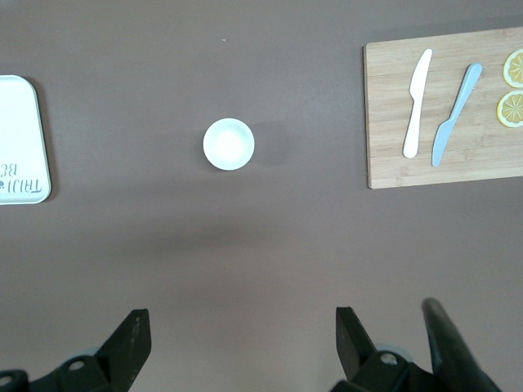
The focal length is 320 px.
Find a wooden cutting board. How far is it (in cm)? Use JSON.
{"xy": [484, 149], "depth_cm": 53.2}
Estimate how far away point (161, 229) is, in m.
0.580
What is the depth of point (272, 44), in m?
0.519
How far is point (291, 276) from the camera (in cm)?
59.3
